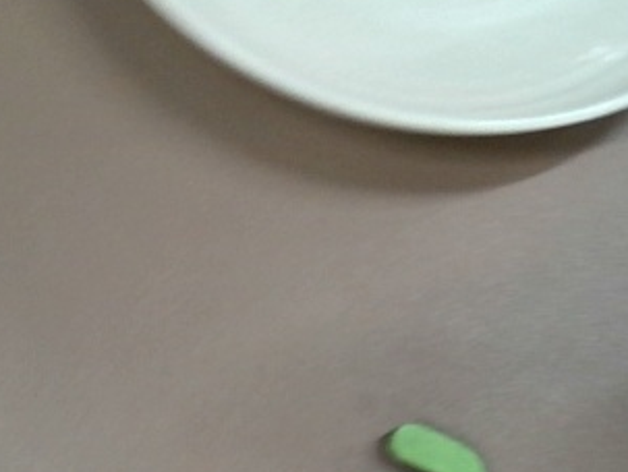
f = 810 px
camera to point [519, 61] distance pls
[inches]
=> Around 8.6 inches.
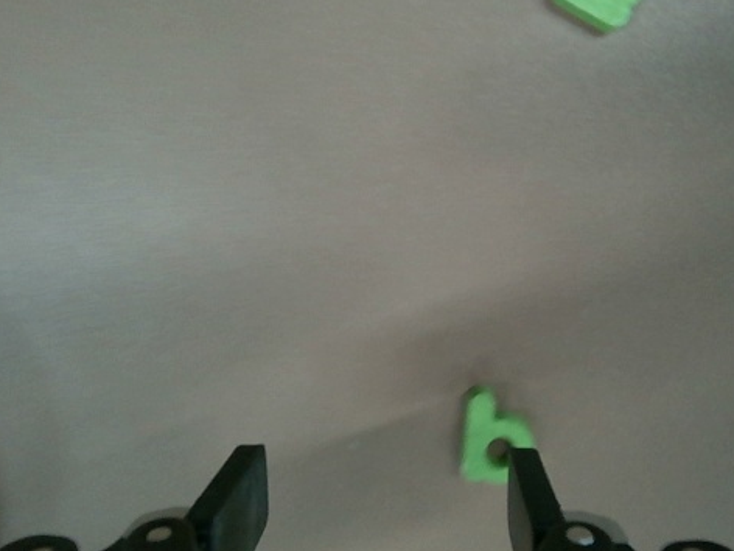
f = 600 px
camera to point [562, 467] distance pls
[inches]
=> Around 8.3 inches.
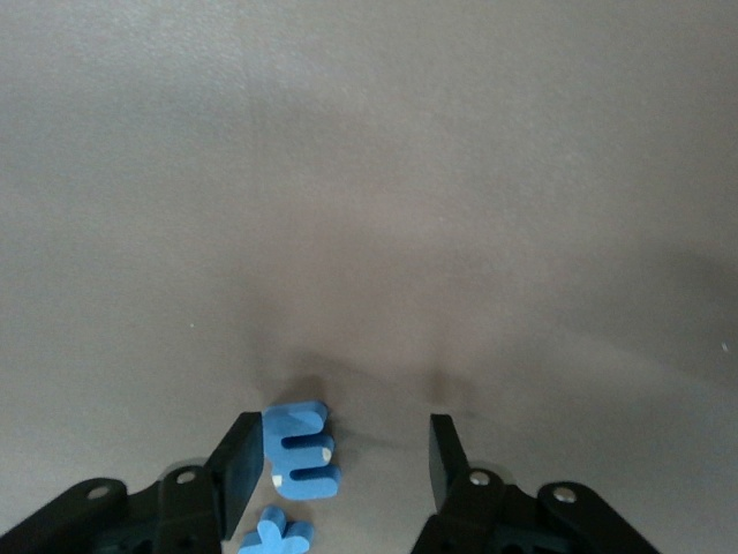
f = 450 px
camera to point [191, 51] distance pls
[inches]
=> Around 5.2 inches.
